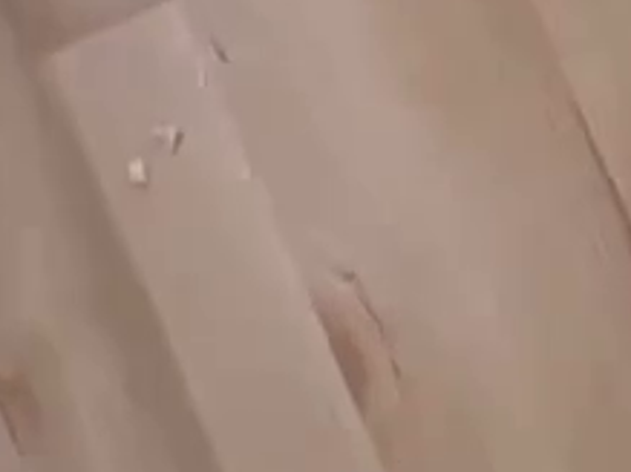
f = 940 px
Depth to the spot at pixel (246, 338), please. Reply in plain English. The estimated depth of the spot at pixel (246, 338) from the camera is 10.7 in.
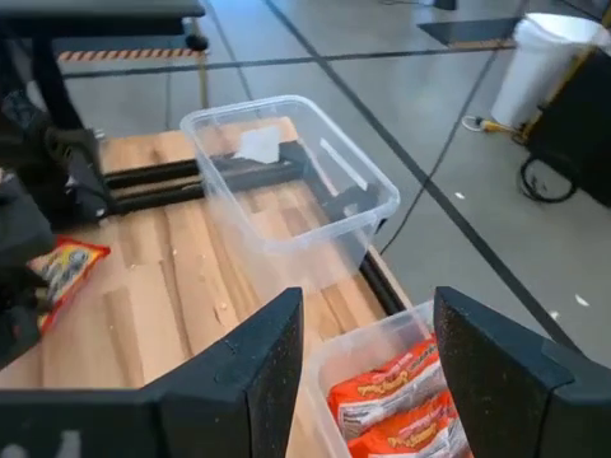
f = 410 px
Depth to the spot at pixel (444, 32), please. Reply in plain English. The estimated depth of the spot at pixel (444, 32) from the camera is 139.8 in.
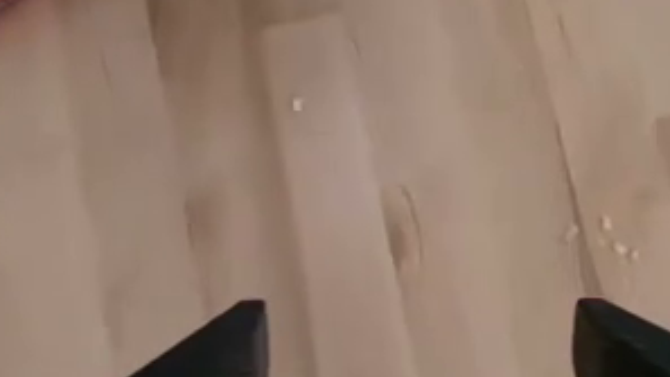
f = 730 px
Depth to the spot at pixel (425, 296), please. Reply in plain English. The estimated depth of the spot at pixel (425, 296) from the camera is 13.5 in.
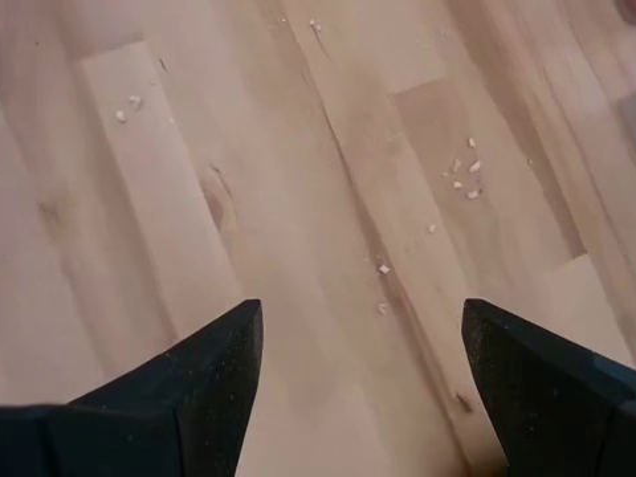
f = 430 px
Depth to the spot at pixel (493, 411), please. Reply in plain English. The estimated depth of the spot at pixel (493, 411) from the camera is 3.6 in.
